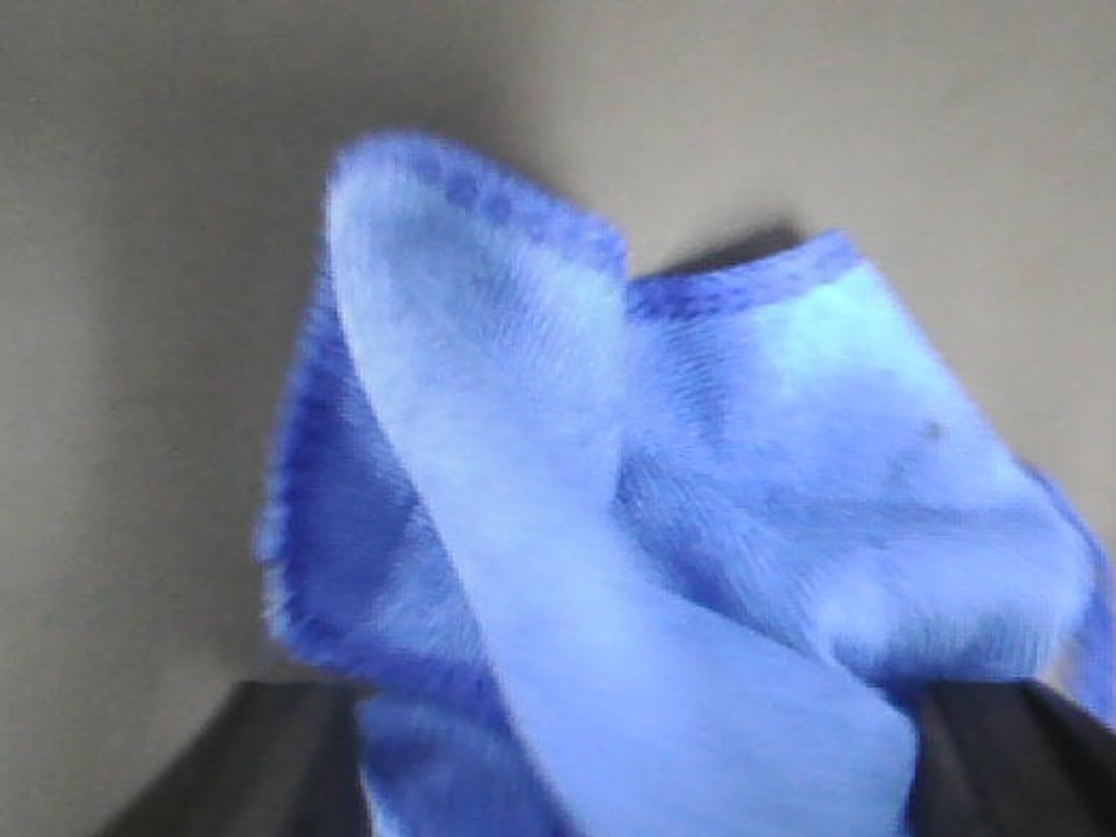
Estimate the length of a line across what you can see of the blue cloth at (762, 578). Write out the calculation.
Physical size ≈ 12.5 cm
Endpoints: (267, 578), (1112, 578)
Apparent size = 1112 - 267 = 845 px
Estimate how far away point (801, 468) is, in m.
0.143
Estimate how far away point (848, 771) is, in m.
0.108
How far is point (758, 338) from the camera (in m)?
0.145
